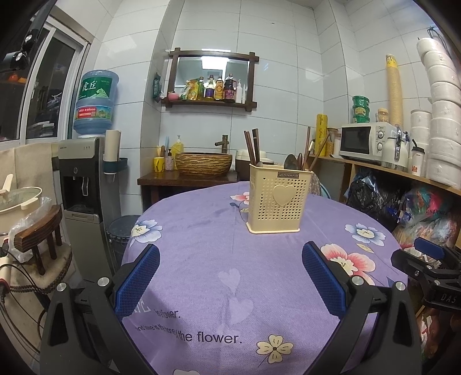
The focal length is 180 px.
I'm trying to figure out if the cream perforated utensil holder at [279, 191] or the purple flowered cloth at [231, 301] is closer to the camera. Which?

The purple flowered cloth is closer to the camera.

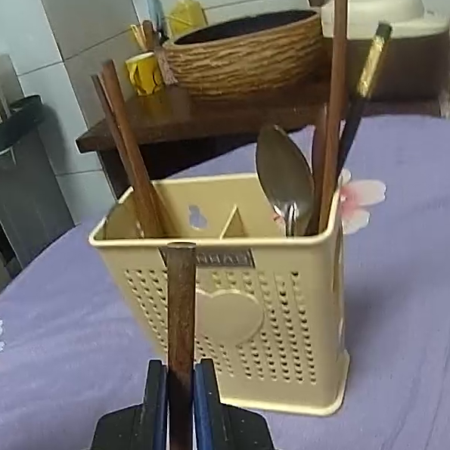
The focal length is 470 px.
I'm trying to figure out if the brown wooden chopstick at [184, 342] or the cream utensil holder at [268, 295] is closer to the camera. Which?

The brown wooden chopstick is closer to the camera.

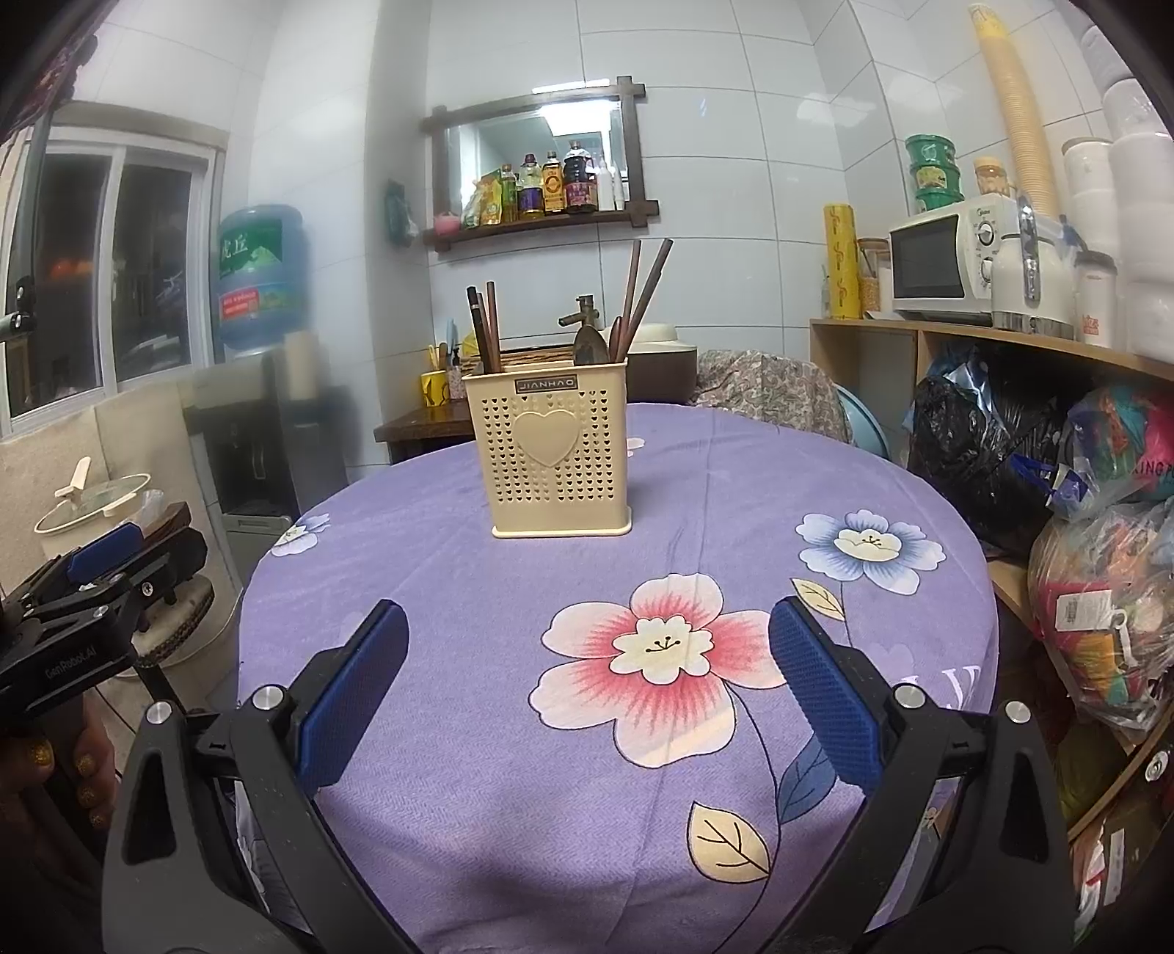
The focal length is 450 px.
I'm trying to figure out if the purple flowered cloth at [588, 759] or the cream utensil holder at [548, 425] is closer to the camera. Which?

The purple flowered cloth is closer to the camera.

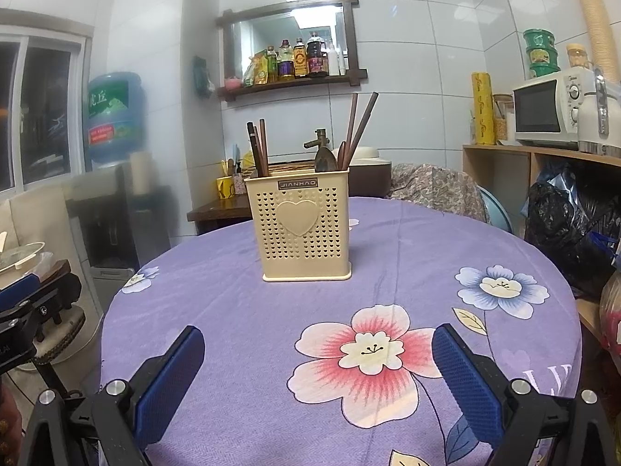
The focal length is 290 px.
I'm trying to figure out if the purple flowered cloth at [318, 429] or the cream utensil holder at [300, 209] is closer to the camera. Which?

The purple flowered cloth is closer to the camera.

